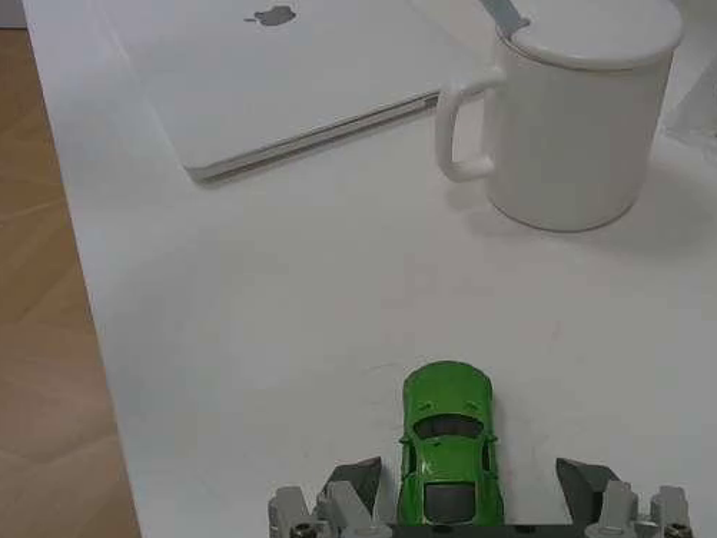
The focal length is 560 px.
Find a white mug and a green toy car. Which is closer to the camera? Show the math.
White mug: at (577, 112), depth ≈ 25.4 cm
Green toy car: at (450, 444), depth ≈ 21.1 cm
Comparison: 21.1 < 25.4
Closer to the camera: green toy car
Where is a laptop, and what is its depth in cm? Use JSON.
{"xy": [292, 65], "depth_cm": 39.4}
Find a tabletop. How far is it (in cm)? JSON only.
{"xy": [248, 301], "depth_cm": 28.4}
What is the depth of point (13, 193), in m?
1.530
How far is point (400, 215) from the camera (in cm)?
31.9
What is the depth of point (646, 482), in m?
0.227
